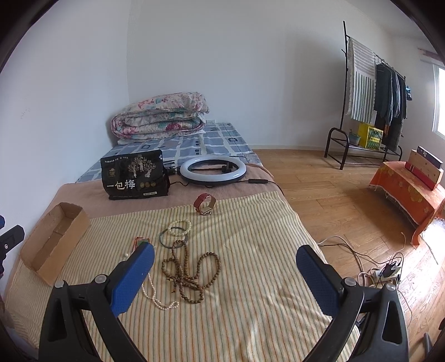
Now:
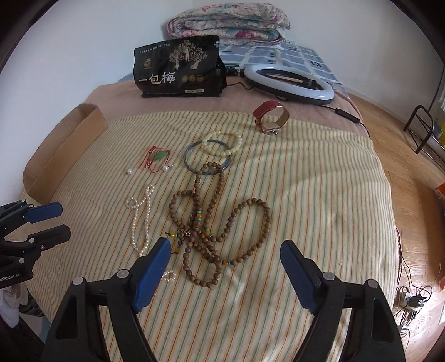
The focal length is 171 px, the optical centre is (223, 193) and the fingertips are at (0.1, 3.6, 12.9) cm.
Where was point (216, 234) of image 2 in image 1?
[193, 275]
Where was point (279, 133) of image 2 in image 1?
[211, 212]
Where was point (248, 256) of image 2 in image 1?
[214, 280]
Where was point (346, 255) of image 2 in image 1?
[273, 263]
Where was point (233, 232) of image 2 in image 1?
[202, 271]
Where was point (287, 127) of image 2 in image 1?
[216, 207]
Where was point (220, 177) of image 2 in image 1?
[185, 247]
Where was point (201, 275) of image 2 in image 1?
[193, 298]
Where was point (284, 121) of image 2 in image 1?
[213, 204]
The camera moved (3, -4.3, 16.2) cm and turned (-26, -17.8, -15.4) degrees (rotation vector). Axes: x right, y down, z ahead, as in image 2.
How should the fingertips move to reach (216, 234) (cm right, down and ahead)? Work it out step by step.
In image 1: (193, 275)
Lens distortion: too large to triangulate
Estimated depth ~ 18.7 cm
Right of the camera = (x - centre x) * depth / focal length = (216 - 223) * 18.7 / 171 = -0.8 cm
Down from the camera = (y - centre y) * depth / focal length = (234 - 193) * 18.7 / 171 = 4.5 cm
From the fingertips = (right, down, depth) - fingertips = (-0.8, 4.5, 18.7) - (0.1, 3.6, 12.9) = (-0.9, 0.9, 5.8) cm
Would closing now pinch that exact spot? no
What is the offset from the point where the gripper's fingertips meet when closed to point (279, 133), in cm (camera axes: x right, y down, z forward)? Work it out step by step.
In image 1: (211, 212)
Lens distortion: small
With the camera's turn undone = (211, 212) rotated by (26, 17.8, 15.4) degrees = (272, 135)
Shift in x = 272 - 279 = -7 px, too small to triangulate
Estimated depth ~ 26.4 cm
Right of the camera ~ 9.3 cm
Down from the camera ~ -10.1 cm
From the fingertips = (right, down, depth) - fingertips = (9.3, -10.1, 26.4) - (0.1, 3.6, 12.9) = (9.2, -13.7, 13.5) cm
Would closing now pinch that exact spot? no
